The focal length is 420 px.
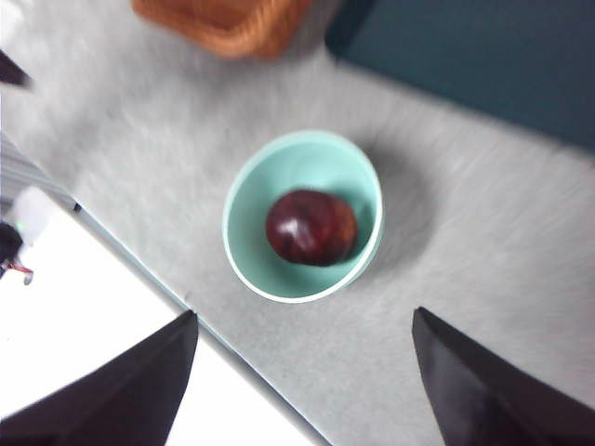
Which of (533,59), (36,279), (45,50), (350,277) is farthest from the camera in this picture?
(45,50)

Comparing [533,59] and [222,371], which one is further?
[222,371]

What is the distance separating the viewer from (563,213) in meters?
0.267

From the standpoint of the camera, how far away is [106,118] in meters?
0.491

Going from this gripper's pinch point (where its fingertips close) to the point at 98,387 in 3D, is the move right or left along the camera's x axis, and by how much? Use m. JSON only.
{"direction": "left", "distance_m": 0.041}

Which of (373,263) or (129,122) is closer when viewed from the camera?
(373,263)

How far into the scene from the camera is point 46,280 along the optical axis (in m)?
0.461

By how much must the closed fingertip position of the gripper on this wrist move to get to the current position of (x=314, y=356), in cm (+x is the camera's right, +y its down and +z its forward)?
(0.6, 7.1, 19.0)

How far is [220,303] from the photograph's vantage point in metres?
0.359

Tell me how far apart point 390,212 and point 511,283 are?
0.312 feet

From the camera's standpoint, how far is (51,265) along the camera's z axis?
0.464 m

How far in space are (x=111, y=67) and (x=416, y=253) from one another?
17.12 inches

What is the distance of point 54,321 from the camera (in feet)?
1.441

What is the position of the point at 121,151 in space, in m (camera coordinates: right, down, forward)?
(-0.203, -0.077, 0.464)

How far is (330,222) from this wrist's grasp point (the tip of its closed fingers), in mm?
159

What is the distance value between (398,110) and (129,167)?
0.289 m

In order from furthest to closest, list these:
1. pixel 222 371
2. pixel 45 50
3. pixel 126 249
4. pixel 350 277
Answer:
pixel 45 50, pixel 126 249, pixel 222 371, pixel 350 277

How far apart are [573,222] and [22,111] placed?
2.134 ft

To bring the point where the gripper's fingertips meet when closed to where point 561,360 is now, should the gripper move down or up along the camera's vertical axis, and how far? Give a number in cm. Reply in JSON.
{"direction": "down", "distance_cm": 5.2}

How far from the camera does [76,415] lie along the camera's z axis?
72mm

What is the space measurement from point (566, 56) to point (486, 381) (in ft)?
0.951

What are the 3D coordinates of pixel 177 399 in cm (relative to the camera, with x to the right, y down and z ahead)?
(-3.2, 4.5, 10.6)

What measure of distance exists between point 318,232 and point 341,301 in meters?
0.069

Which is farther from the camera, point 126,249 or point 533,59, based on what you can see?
point 126,249

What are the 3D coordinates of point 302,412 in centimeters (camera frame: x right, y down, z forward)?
(-0.2, 13.8, 30.6)

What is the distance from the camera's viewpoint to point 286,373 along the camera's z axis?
1.044ft

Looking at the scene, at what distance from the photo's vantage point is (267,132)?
0.385 m
